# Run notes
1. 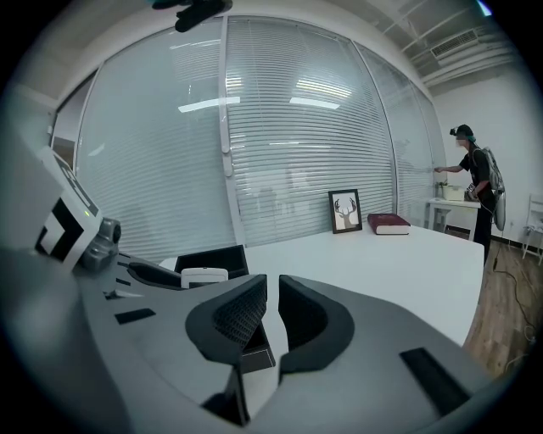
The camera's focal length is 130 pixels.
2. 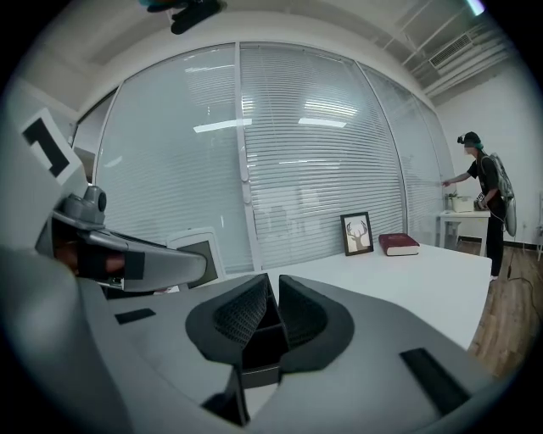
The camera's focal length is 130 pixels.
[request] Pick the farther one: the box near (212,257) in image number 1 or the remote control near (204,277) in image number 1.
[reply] The box
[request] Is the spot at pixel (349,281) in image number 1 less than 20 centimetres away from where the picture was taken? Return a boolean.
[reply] False
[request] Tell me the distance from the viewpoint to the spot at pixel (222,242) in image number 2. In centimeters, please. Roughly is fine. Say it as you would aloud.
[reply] Fifty-seven centimetres
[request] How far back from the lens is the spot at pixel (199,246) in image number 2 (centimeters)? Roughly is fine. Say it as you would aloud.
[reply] Twelve centimetres
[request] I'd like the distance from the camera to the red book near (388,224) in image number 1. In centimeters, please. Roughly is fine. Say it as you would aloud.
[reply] Forty-six centimetres
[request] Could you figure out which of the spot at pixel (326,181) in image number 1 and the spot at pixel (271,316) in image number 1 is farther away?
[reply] The spot at pixel (326,181) in image number 1
